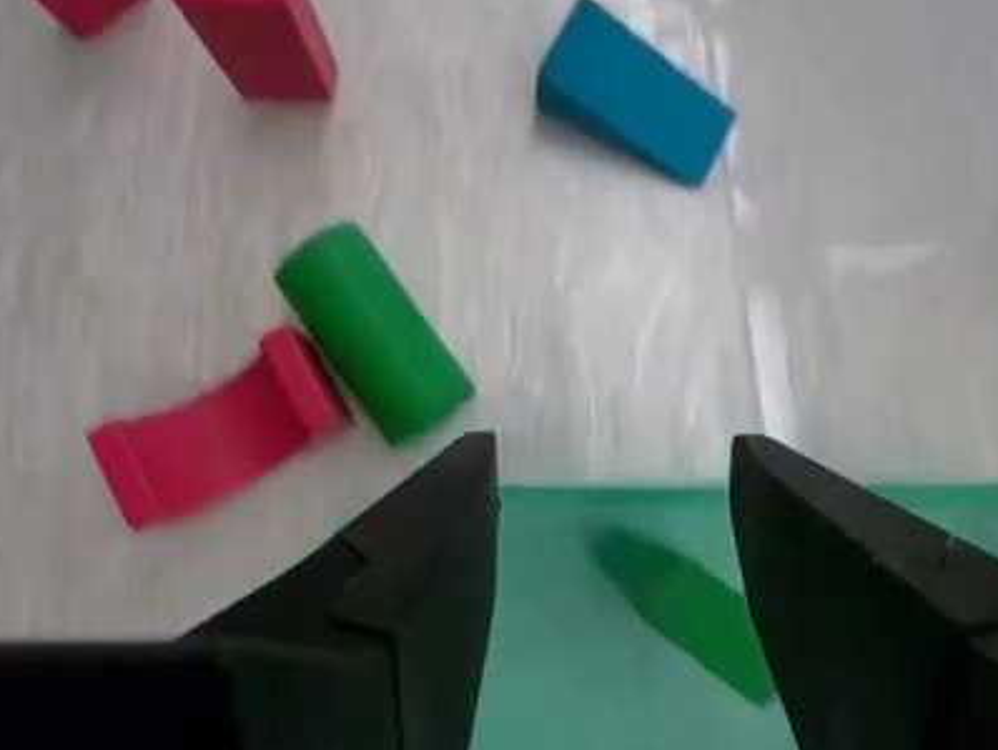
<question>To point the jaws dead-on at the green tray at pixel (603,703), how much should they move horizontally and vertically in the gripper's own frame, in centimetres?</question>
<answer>Right by 0.7cm and down by 13.3cm.</answer>
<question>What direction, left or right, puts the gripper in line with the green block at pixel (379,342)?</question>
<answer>Left.</answer>
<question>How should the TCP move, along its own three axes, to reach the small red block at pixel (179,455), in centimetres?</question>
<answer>Left by 11.3cm, down by 5.8cm and forward by 10.5cm.</answer>
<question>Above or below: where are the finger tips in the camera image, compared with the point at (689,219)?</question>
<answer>Below.</answer>
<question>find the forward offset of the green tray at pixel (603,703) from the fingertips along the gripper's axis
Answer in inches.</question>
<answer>3.5in.</answer>
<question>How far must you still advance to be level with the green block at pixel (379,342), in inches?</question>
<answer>4.6in.</answer>
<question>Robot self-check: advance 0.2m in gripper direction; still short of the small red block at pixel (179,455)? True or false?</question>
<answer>False.</answer>
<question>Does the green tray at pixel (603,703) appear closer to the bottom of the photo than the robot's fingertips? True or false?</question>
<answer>True.</answer>
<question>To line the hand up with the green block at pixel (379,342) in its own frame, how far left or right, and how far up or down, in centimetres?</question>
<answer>Left by 5.7cm and down by 2.8cm.</answer>
